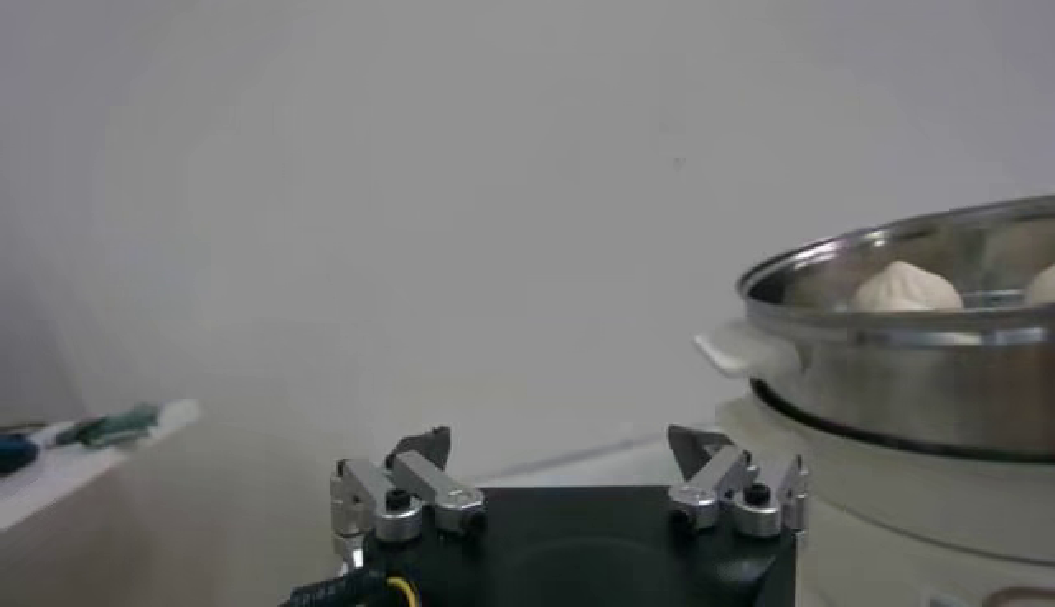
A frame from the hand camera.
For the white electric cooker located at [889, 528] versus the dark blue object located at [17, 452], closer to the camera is the white electric cooker.
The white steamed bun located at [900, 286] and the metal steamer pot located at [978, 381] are 18.8 cm apart.
